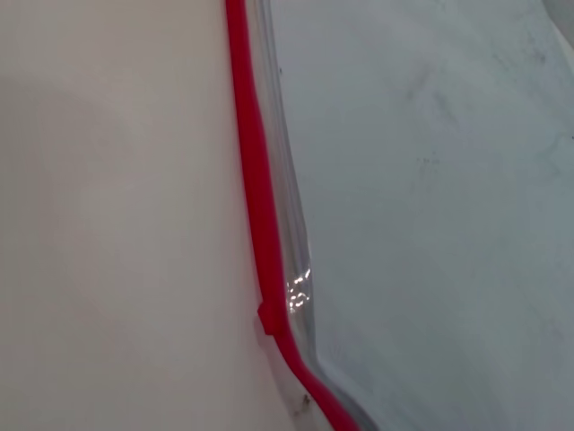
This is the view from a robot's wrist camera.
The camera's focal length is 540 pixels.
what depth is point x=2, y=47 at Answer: 169 mm.
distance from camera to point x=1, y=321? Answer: 140 mm.
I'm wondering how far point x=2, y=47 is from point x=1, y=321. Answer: 86 mm.
